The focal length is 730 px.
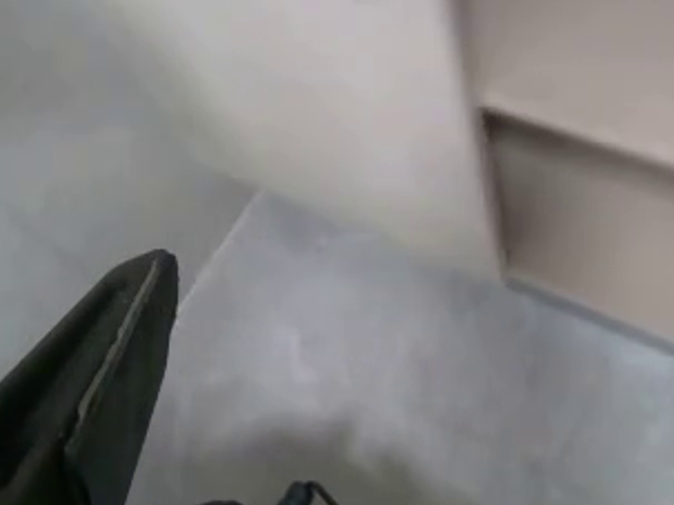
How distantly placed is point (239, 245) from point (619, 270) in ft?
1.792

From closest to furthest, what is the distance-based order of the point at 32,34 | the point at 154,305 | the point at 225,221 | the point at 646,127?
the point at 154,305, the point at 646,127, the point at 32,34, the point at 225,221

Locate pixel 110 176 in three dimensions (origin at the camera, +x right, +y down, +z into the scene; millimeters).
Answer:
(-254, -85, 860)

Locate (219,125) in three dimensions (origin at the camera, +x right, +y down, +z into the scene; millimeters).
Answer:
(-127, -139, 827)

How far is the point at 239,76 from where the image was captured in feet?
2.281

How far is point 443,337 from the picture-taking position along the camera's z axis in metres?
0.893

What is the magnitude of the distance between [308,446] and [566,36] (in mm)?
574

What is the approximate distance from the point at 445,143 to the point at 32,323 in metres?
0.535

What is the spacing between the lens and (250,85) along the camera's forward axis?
0.697 m

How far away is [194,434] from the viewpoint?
0.957 m

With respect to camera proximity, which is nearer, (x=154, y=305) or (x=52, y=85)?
(x=154, y=305)

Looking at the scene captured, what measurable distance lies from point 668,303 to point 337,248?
18.10 inches

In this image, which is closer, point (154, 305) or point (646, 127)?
point (154, 305)

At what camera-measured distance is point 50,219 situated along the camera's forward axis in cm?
82.4

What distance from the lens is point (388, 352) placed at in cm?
91.1

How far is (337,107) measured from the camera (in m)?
0.643

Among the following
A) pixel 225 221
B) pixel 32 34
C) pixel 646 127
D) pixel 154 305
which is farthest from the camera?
pixel 225 221

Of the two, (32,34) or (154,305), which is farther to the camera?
(32,34)

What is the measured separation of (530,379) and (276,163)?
1.265 feet

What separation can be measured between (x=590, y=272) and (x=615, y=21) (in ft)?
0.872

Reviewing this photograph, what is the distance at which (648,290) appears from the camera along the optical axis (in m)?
0.684

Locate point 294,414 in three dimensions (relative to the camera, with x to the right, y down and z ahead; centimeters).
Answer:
(-5.1, 20.7, 91.9)

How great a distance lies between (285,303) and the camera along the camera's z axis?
3.245 ft
